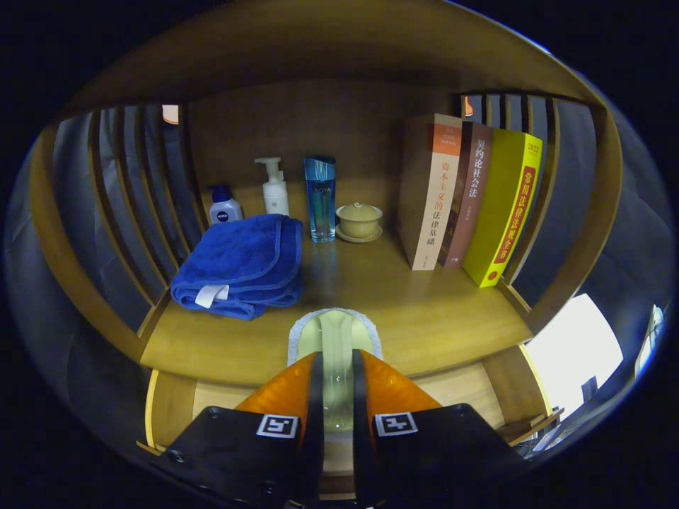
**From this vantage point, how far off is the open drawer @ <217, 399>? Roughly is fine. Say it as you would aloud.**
twenty-six centimetres

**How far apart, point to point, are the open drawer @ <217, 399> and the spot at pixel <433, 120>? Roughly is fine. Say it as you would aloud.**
fifty-six centimetres

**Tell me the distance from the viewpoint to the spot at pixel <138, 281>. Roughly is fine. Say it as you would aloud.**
twenty-two centimetres

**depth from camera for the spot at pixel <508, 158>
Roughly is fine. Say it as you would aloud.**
twenty-two centimetres

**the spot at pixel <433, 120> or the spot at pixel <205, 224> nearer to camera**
the spot at pixel <433, 120>

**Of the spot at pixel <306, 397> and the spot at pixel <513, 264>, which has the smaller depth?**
the spot at pixel <306, 397>

